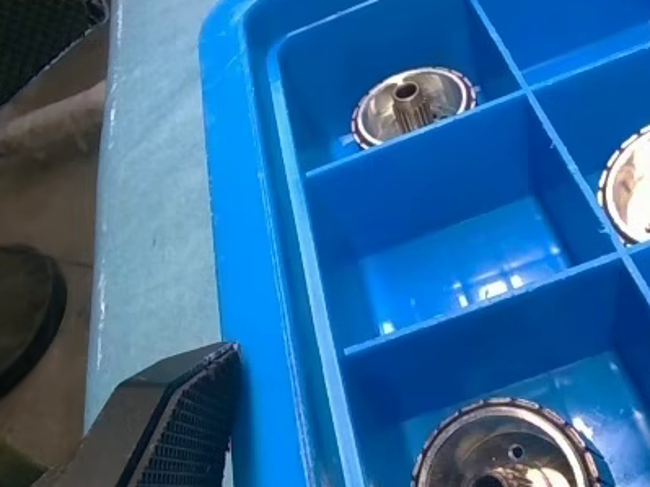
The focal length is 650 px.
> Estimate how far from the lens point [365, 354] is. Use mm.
113 mm
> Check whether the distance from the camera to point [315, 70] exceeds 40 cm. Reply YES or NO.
NO
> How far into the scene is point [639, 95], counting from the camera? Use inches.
6 in
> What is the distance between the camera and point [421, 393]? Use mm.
127 mm
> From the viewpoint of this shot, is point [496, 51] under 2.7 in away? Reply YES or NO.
NO
